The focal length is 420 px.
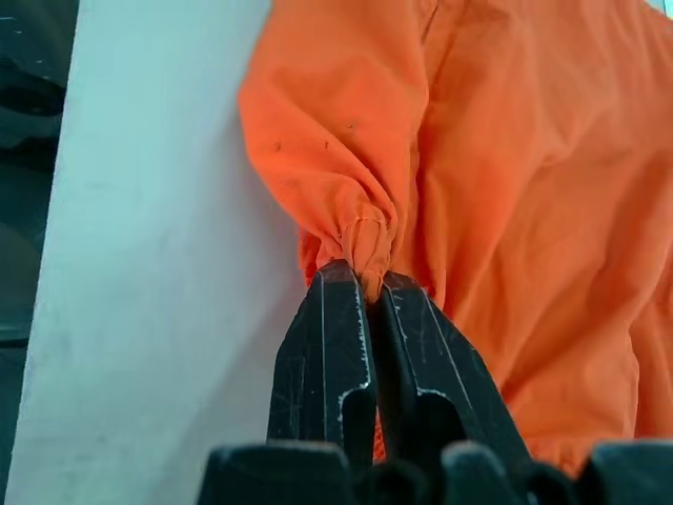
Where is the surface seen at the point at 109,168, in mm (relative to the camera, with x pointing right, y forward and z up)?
(-68, 125, 25)

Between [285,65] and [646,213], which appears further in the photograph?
[646,213]

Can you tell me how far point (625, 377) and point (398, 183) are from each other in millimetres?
109

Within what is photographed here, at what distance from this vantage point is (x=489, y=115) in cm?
13.3

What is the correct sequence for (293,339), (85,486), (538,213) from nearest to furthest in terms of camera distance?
(293,339), (85,486), (538,213)

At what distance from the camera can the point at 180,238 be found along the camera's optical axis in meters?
0.132

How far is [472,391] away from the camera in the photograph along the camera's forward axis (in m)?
0.060

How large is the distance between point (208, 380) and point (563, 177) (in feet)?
0.490

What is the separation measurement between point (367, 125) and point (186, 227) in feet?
0.216

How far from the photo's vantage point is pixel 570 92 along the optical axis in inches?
6.84

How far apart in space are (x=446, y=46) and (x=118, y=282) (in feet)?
0.432

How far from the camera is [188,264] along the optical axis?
13.2cm

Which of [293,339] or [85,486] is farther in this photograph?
[85,486]

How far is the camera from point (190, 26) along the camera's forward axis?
14.0 centimetres

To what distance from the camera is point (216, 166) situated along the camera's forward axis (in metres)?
0.138

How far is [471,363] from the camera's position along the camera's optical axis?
64 mm

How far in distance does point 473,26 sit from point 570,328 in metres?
0.111

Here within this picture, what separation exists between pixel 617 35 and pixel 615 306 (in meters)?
0.144

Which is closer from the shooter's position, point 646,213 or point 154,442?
point 154,442

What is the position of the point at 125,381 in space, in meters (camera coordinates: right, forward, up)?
(-0.059, 0.117, -0.037)

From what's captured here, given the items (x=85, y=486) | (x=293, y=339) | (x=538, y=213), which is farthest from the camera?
(x=538, y=213)

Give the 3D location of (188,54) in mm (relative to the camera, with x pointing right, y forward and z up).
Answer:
(-48, 139, 67)

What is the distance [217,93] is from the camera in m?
0.140
